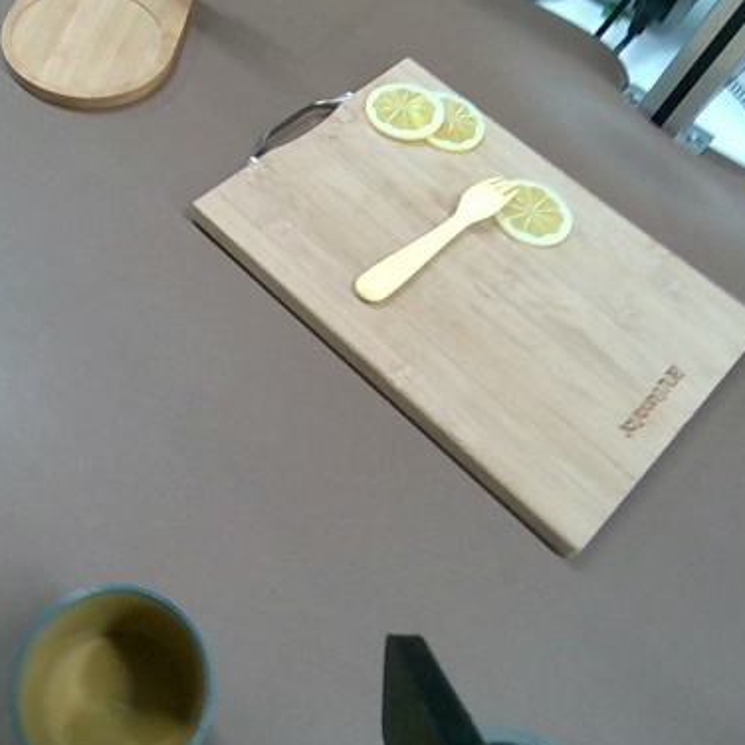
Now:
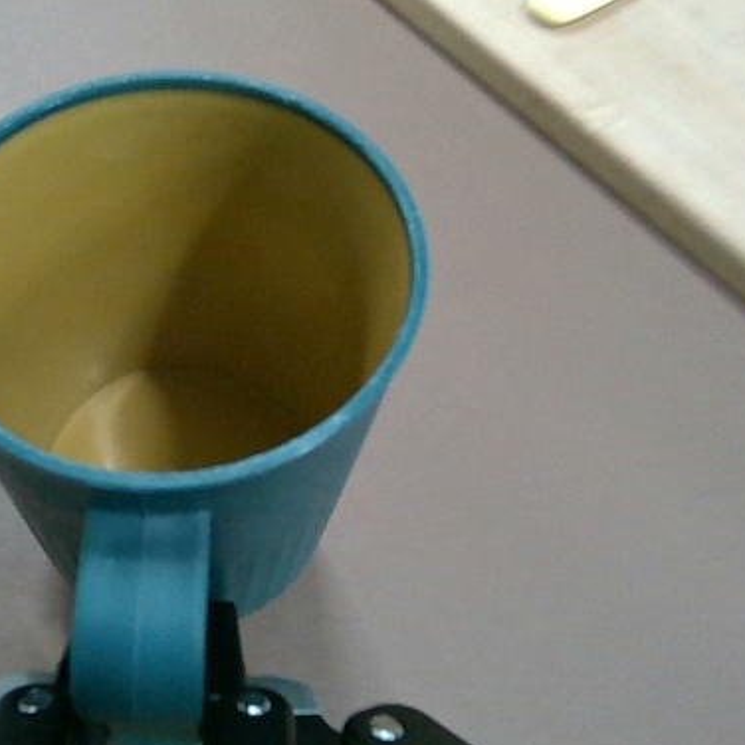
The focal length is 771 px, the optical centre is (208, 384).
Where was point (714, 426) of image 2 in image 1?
[472, 592]
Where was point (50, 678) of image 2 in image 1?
on the gripper
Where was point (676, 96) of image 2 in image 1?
[454, 348]
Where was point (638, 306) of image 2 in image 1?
[430, 511]
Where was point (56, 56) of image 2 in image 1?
[42, 372]
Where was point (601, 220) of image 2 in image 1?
[408, 448]
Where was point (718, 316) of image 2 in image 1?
[480, 510]
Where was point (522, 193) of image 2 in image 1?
[356, 435]
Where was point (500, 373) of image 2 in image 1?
[342, 576]
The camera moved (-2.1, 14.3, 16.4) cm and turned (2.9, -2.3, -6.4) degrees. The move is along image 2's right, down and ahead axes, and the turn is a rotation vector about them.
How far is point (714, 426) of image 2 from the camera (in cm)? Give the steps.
In image 1: (472, 592)
Lens distortion: small
With the camera's turn undone = (472, 592) rotated by (-2.9, 2.3, 6.4) degrees = (484, 669)
Parallax in y = 669 − 426 = 243 px
Pixels from centre = 669 − 384 = 285 px
Depth = (focal length × move down − pixels from centre × move ahead) / parallax = (771 × 14.3 − 285 × 16.4) / 243 = (11025.3 − 4674) / 243 = 6351.3 / 243 = 26.1 cm
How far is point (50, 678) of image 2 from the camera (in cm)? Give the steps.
In image 1: it moves with the camera, so can't triangulate
Estimated depth ≈ 12.9 cm
